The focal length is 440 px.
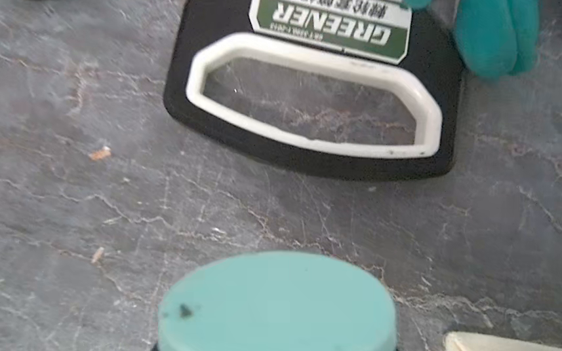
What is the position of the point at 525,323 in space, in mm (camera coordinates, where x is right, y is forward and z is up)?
(108, 203, -59)

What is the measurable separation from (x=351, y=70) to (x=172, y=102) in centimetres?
7.8

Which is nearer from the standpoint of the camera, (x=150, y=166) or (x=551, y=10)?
(x=150, y=166)

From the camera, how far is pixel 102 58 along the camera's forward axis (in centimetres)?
19.4

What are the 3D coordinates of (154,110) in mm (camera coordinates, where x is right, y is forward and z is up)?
(-56, 194, 28)

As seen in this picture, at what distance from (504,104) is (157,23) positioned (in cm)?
16.9

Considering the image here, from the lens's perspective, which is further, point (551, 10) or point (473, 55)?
point (551, 10)

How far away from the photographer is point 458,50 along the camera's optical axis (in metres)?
0.198

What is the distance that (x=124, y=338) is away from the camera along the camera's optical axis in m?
0.186

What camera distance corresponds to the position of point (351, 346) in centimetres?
7.5

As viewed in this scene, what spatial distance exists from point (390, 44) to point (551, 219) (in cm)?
10.7

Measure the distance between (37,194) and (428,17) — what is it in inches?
7.33

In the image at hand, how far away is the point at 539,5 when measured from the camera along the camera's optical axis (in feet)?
0.709

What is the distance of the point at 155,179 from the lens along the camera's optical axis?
0.192m

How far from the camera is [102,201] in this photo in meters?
0.189

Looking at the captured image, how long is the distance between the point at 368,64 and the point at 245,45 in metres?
0.054

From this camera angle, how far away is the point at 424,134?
0.632 feet

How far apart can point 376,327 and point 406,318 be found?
12.9 centimetres

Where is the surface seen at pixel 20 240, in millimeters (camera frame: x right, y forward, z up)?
(-107, 185, -24)

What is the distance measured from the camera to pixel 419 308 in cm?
19.9
